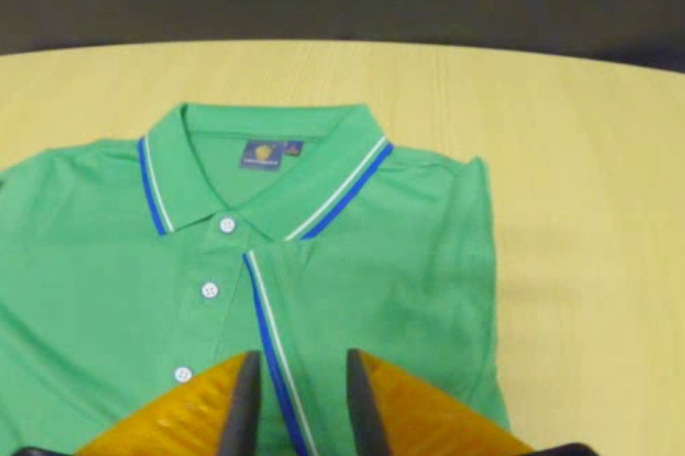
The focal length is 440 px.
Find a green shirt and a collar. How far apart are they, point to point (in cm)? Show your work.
Green shirt: at (212, 240), depth ≈ 25.5 cm
Collar: at (291, 208), depth ≈ 26.8 cm
Difference in the image plane ≈ 5.0 cm
Depth difference = 26.8 - 25.5 = 1.3 cm
Distance = √(difference in the image plane² + depth difference²) = √(5.0² + 1.3²) = 5.2 cm
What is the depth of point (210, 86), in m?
0.38
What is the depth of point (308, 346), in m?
0.20
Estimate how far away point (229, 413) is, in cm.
10.1
